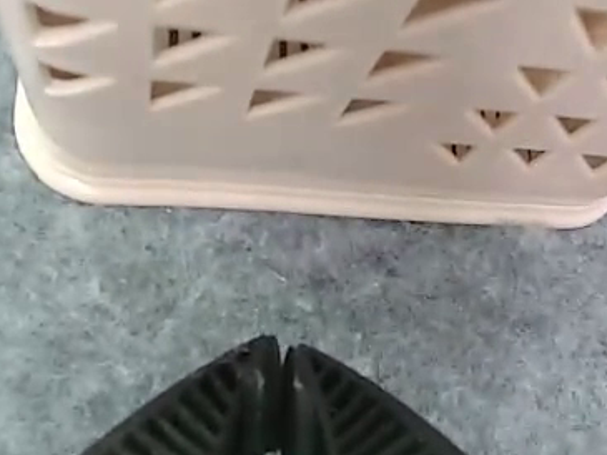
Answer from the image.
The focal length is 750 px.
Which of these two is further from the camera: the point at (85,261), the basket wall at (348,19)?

Probably the point at (85,261).

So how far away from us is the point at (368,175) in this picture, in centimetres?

15.2 centimetres or so.

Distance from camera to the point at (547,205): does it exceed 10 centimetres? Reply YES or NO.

YES

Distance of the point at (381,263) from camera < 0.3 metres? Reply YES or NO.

YES

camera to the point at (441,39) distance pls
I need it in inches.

4.0 inches, roughly.

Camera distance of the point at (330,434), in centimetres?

Roughly 10.6 centimetres.

